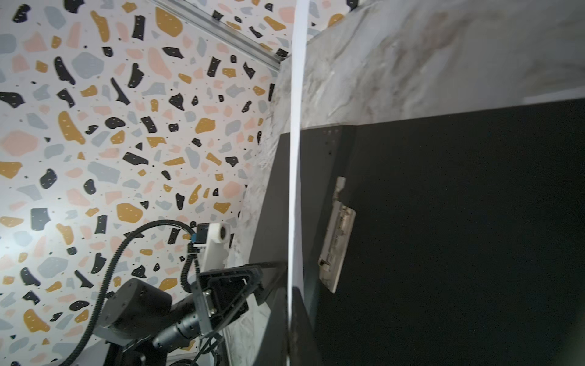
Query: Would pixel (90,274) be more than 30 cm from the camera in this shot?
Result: Yes.
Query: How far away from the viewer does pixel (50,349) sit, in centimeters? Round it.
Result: Maybe 58 cm.
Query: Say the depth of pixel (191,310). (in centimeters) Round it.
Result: 29 cm from the camera.
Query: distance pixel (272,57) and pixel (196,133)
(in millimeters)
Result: About 321 mm.
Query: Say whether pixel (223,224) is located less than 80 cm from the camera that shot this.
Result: Yes.
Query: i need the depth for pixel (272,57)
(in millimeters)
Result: It's about 638 mm away.
